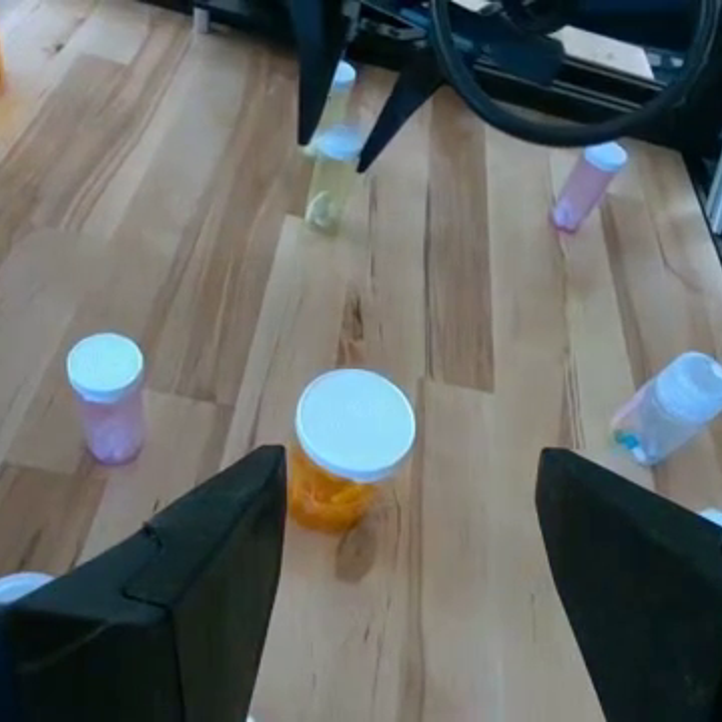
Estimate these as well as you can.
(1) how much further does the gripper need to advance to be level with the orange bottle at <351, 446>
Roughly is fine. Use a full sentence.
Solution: For the fingertips to be even with the orange bottle at <351, 446>, the arm must advance 11 cm.
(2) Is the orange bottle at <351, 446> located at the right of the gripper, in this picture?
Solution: no
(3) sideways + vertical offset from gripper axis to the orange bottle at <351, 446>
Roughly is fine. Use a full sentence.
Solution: Aligning the claw with the orange bottle at <351, 446> in the tool frame takes 2 cm left and 5 cm down.
